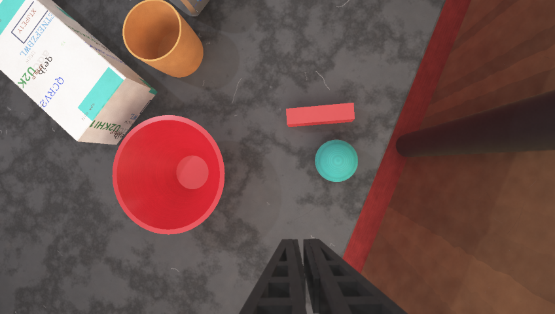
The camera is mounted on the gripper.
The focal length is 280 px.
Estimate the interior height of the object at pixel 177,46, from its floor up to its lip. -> About 5.2 centimetres.
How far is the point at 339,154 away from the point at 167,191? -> About 17.6 centimetres.
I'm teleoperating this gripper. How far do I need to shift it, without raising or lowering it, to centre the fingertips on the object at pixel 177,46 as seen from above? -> About 21.0 centimetres.
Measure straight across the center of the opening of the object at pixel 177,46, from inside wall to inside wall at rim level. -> About 5.4 centimetres.
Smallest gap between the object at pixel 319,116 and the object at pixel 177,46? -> About 10.9 centimetres.
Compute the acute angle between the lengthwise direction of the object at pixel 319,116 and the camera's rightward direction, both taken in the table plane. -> About 4 degrees.
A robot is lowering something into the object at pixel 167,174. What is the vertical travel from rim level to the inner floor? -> About 5.2 centimetres.
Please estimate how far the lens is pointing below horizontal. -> About 83 degrees.
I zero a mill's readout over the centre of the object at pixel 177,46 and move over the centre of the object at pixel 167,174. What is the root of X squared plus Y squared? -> About 13.2 centimetres.
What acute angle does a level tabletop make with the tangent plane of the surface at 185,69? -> About 87 degrees.
